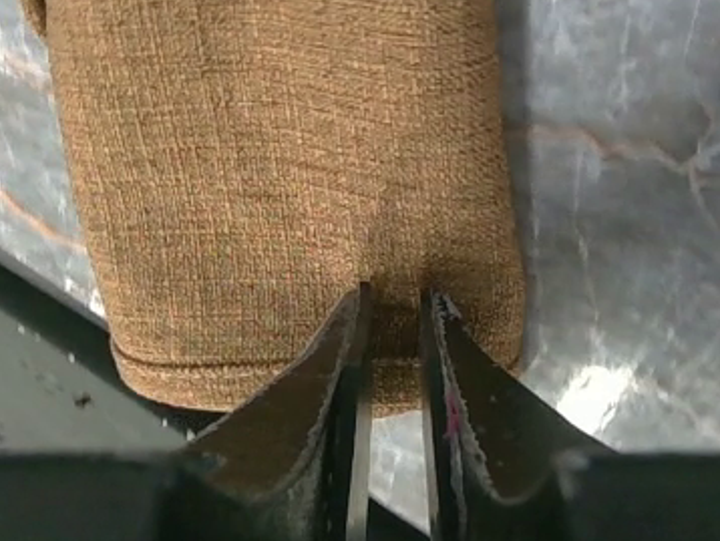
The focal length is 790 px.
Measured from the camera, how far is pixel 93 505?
0.035 meters

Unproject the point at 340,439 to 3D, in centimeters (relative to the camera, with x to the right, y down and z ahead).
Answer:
(-0.2, 1.9, 9.2)

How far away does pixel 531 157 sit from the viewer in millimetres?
133

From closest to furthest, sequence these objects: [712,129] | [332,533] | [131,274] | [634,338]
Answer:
[332,533]
[712,129]
[634,338]
[131,274]

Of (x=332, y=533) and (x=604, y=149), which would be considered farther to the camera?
(x=604, y=149)

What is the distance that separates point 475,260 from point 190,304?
60 mm

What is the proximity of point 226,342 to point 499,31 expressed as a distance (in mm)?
83

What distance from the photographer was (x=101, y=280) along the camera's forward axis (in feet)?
0.547

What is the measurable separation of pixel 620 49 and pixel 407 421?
98 millimetres

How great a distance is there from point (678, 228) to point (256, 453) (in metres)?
0.083

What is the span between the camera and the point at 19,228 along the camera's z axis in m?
0.214

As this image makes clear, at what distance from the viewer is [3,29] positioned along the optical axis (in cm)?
17.9

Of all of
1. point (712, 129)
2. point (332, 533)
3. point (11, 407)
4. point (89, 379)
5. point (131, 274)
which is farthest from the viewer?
point (11, 407)

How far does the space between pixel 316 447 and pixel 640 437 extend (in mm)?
93

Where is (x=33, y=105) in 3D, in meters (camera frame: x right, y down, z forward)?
(-0.077, -0.039, 0.187)

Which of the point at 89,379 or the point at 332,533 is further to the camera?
the point at 89,379

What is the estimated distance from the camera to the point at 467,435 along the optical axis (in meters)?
0.084

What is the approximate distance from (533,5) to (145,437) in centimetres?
17.1

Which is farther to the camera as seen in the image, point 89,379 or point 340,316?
point 89,379

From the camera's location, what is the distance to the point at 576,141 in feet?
0.420

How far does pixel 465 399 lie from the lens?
9.5 centimetres

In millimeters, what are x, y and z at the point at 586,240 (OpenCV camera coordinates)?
(40, -5, 136)

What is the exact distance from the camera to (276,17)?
0.437ft
